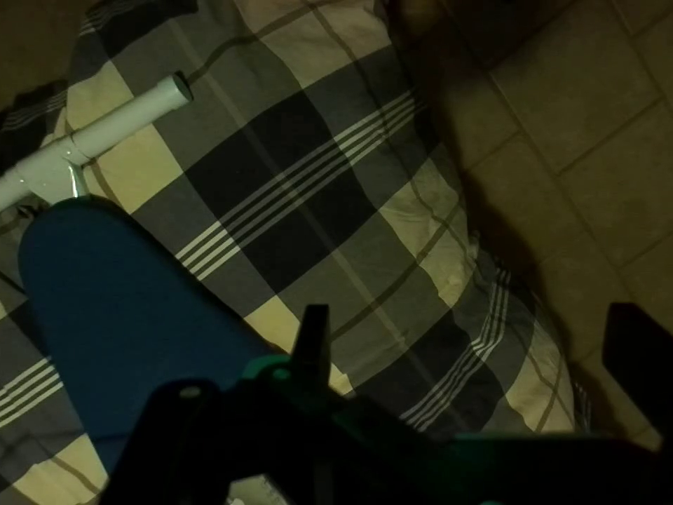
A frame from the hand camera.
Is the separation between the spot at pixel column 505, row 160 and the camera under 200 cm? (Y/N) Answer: Y
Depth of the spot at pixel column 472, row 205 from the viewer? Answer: 125.5 cm
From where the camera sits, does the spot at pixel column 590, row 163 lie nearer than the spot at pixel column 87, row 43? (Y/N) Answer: N
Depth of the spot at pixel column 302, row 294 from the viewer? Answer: 55.8 cm
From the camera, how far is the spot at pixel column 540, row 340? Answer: 73.5 cm
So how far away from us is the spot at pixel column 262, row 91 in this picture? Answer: 52.7 cm
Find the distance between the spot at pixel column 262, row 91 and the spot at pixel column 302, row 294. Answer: 21.4 cm
